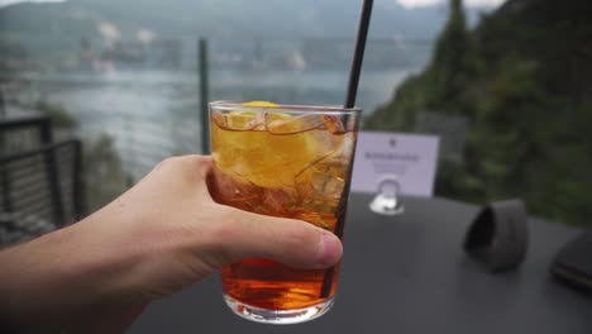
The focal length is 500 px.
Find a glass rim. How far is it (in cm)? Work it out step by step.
Position in the image: (285, 108)
Opposite edges: (208, 104), (361, 110)
Apparent span = √((361 − 208)² + (110 − 104)²) = 153 px
Real span ≈ 8.9 cm
Distance = focal length × real span ÷ apparent span = 500 × 8.9 ÷ 153 = 29.1 cm
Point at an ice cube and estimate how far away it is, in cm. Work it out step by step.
Position in the image: (291, 123)
Opposite edges: (266, 123), (323, 122)
Apparent span = √((323 − 266)² + (123 − 122)²) = 57 px
Real span ≈ 3.3 cm
Distance = focal length × real span ÷ apparent span = 500 × 3.3 ÷ 57 = 28.9 cm
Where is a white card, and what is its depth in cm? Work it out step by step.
Position in the image: (396, 162)
Opposite edges: (354, 161), (435, 162)
Apparent span = √((435 − 354)² + (162 − 161)²) = 81 px
Real span ≈ 9.1 cm
Distance = focal length × real span ÷ apparent span = 500 × 9.1 ÷ 81 = 56.2 cm
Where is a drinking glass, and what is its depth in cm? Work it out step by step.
Position in the image: (283, 187)
Opposite edges: (281, 321), (283, 106)
Apparent span = √((283 − 281)² + (321 − 106)²) = 215 px
Real span ≈ 12.9 cm
Distance = focal length × real span ÷ apparent span = 500 × 12.9 ÷ 215 = 30.0 cm
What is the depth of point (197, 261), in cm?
28.3
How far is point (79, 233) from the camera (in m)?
0.29
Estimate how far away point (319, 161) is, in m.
0.30
